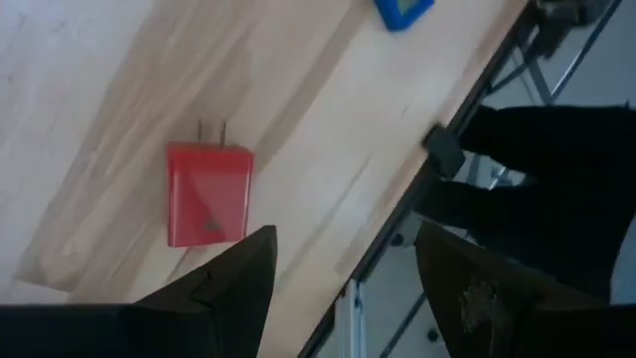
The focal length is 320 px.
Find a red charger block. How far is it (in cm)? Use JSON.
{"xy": [208, 194], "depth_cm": 18.4}
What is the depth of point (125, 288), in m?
0.200
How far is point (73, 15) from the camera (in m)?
0.152
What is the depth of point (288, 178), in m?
0.236
